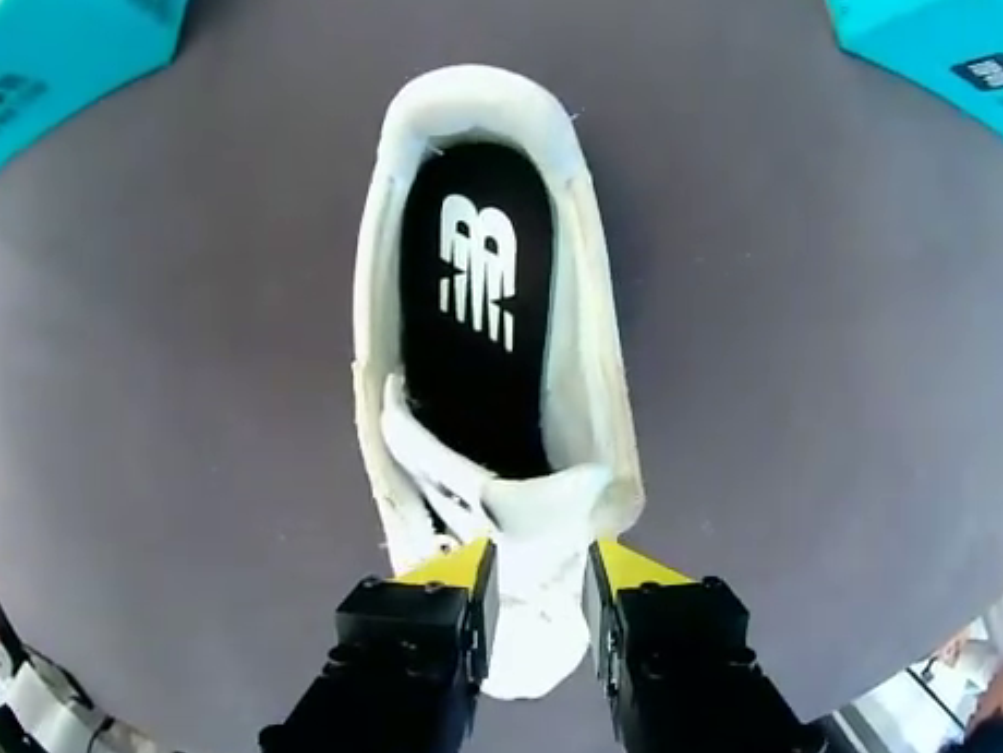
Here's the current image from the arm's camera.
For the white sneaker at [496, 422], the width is 3.3in.
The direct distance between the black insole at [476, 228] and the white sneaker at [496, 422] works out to 3.0in.
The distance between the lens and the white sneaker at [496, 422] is 7.3in.
